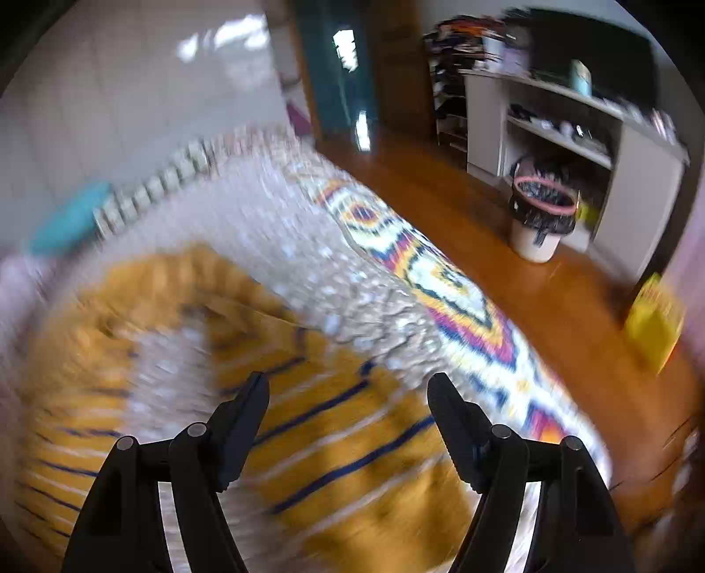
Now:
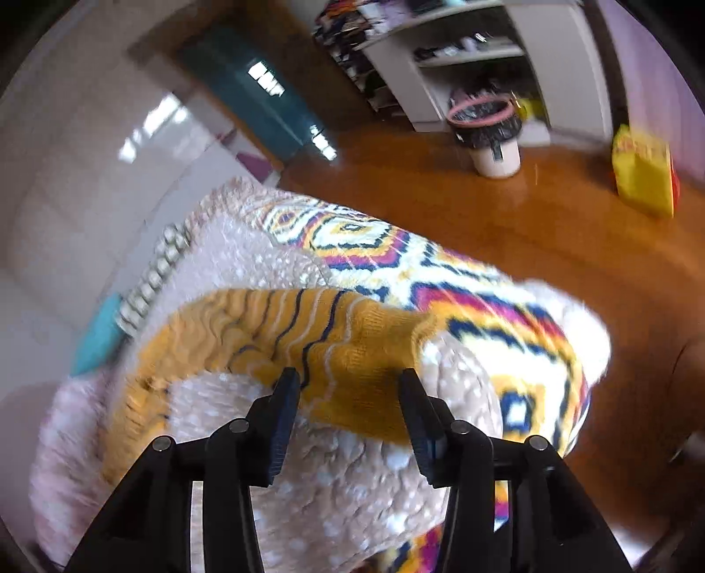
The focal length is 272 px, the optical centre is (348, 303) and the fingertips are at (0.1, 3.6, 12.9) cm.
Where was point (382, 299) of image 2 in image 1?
[498, 406]
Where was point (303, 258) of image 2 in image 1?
[401, 293]
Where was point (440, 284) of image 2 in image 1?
[548, 412]
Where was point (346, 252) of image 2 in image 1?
[455, 316]
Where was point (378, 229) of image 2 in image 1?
[474, 295]
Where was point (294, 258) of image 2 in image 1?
[387, 285]
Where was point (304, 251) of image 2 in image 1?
[398, 280]
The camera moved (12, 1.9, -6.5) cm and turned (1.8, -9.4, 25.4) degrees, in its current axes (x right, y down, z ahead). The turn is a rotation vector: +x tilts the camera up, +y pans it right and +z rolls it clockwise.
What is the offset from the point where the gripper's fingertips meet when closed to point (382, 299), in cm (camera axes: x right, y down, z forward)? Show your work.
Match in image 1: (498, 406)
Lens distortion: too large to triangulate
Depth by eye ≈ 19.2 cm
Right of the camera = (x − centre x) × depth ÷ focal length = (382 − 348) × 19.2 ÷ 272 = 2.4 cm
Down from the camera = (y − centre y) × depth ÷ focal length = (299 − 303) × 19.2 ÷ 272 = -0.3 cm
From the fingertips = (right, down, depth) − fingertips = (2.4, -0.3, 19.2) − (0.1, 3.6, 12.9) = (2.3, -3.9, 6.3) cm
Would closing now pinch that exact spot? no
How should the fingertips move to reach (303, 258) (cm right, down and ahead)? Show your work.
Match in image 1: (401, 293)
Lens distortion: small
Without the rotation = (401, 293) rotated by (-1.8, 9.4, -25.4) degrees = (440, 268)
Shift in x = 440 − 303 = 137 px
Pixels from centre = 440 − 348 = 92 px
Depth = (focal length × move right − pixels from centre × move ahead) ÷ shift = (272 × 12 − 92 × (-6.5)) ÷ 137 = (3264 − (-598)) ÷ 137 = 3862 ÷ 137 = 28.2 cm
Right of the camera = (x − centre x) × depth ÷ focal length = (303 − 348) × 28.2 ÷ 272 = -4.7 cm
Down from the camera = (y − centre y) × depth ÷ focal length = (258 − 303) × 28.2 ÷ 272 = -4.7 cm
From the fingertips = (right, down, depth) − fingertips = (-4.7, -4.7, 28.2) − (0.1, 3.6, 12.9) = (-4.8, -8.3, 15.3) cm
Would closing now pinch that exact spot? no
